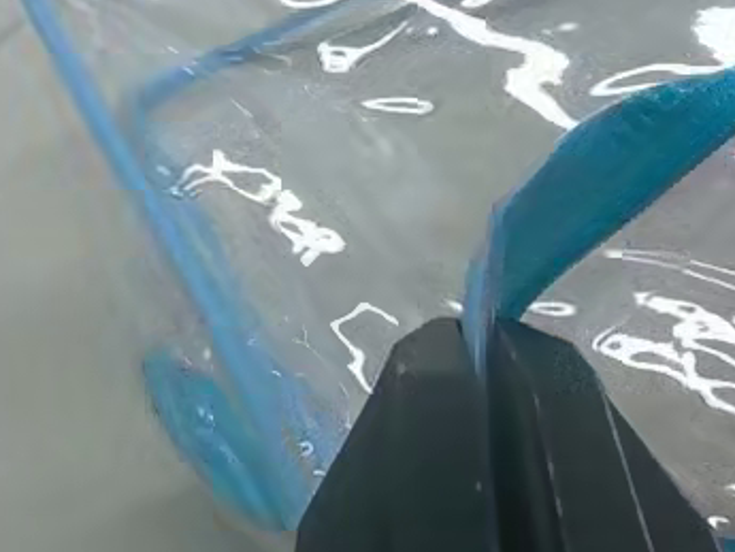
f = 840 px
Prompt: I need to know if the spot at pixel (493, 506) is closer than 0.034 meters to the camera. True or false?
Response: False.

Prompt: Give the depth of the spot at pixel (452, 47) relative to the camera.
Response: 224 millimeters.

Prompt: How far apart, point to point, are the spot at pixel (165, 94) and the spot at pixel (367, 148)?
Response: 62 millimeters.

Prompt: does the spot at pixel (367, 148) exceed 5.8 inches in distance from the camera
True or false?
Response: True.

